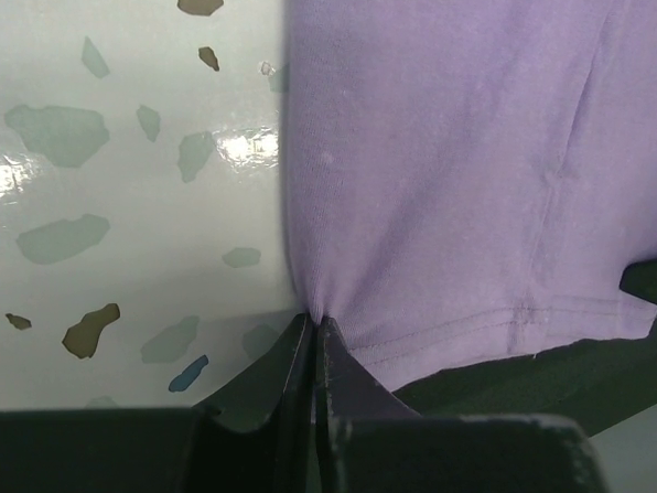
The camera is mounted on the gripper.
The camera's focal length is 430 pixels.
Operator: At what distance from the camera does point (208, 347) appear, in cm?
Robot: 14.0
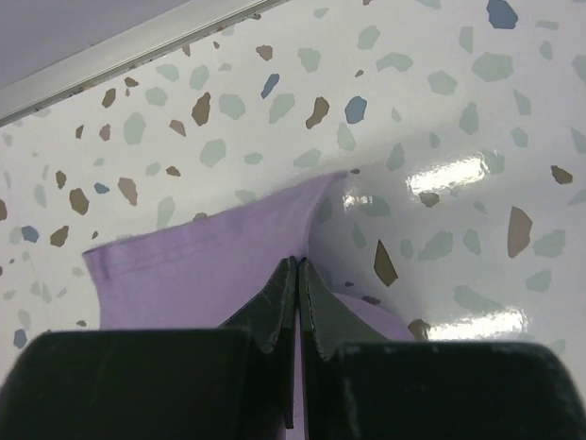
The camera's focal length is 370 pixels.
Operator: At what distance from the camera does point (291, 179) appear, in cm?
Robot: 22.5
